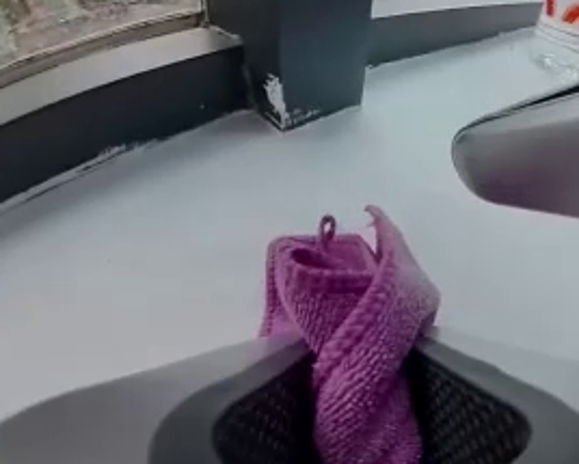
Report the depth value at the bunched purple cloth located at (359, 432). 0.088 m
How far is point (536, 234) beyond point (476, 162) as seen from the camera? 0.068 m
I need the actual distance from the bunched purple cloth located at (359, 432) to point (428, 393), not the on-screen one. 0.023 m
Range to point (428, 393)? 0.089 m
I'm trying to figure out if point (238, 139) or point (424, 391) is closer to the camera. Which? point (424, 391)
